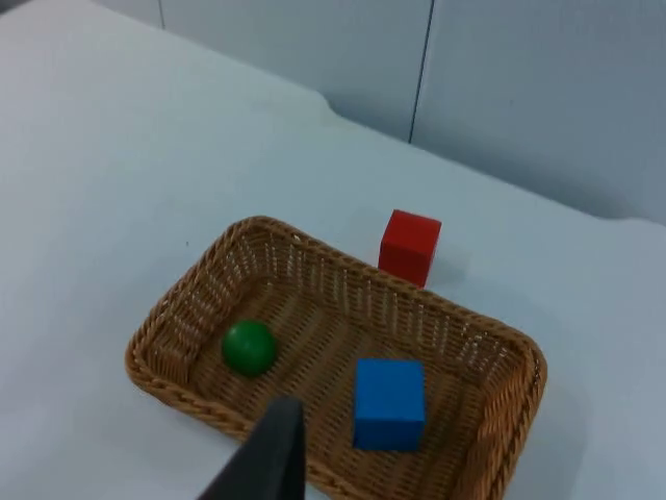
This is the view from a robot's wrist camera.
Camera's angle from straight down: 42 deg
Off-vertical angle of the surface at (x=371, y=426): 0 deg
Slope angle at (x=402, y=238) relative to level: 2 deg
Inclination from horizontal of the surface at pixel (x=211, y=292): 69 deg
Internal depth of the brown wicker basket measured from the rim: 5.6 centimetres
